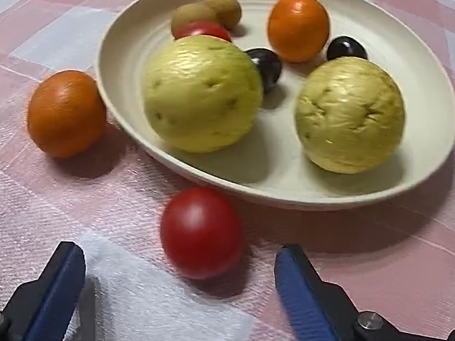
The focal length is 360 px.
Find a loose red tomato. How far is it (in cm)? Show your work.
Position in the image: (201, 233)
Edges: (180, 191), (221, 274)
Apparent span = sqrt((221 - 180)^2 + (274 - 191)^2) = 93 px
Actual span ≈ 3.2 cm
Distance from the camera = focal length * actual span / apparent span = 360 * 3.2 / 93 = 12.4 cm
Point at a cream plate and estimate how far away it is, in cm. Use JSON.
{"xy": [434, 76], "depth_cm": 16.0}
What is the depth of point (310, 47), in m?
0.18
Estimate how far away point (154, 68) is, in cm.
13.5
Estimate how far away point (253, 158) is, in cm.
15.6
